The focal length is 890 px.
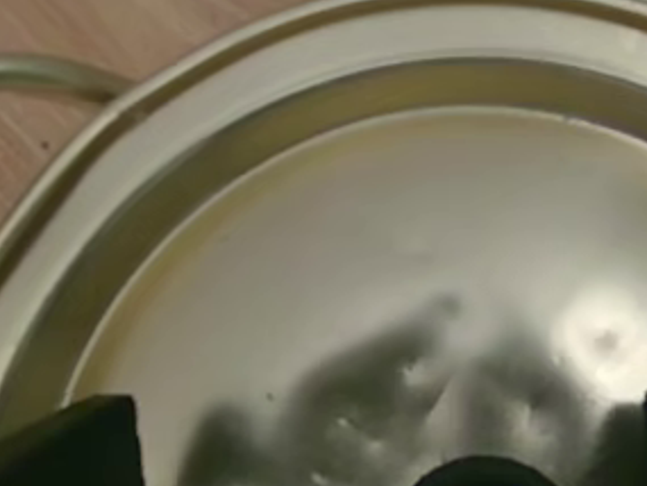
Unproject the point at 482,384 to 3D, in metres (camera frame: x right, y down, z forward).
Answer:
(0.023, 0.021, 0.128)

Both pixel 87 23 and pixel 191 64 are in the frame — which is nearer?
pixel 191 64

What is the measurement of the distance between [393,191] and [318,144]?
0.047 feet

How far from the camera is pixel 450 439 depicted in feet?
0.42

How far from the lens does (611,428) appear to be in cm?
12.3

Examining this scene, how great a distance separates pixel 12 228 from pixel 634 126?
96 millimetres

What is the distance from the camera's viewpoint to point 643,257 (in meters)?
0.13

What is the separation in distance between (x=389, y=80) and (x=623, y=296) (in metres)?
0.05

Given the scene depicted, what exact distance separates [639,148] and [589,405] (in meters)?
0.04

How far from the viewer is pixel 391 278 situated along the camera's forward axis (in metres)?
0.13

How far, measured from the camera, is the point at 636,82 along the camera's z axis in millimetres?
128

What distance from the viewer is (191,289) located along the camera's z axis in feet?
0.47

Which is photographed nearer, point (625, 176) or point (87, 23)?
point (625, 176)

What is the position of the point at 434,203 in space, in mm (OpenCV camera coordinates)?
(17, -6, 134)

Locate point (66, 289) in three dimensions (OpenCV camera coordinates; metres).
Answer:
(-0.037, 0.007, 0.141)

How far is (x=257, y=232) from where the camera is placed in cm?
14.0

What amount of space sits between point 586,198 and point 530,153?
1.1 cm

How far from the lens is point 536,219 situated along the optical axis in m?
0.13

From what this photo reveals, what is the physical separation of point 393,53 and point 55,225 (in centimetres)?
5.7

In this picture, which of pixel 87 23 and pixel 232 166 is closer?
pixel 232 166

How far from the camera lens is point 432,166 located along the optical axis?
13.5 centimetres
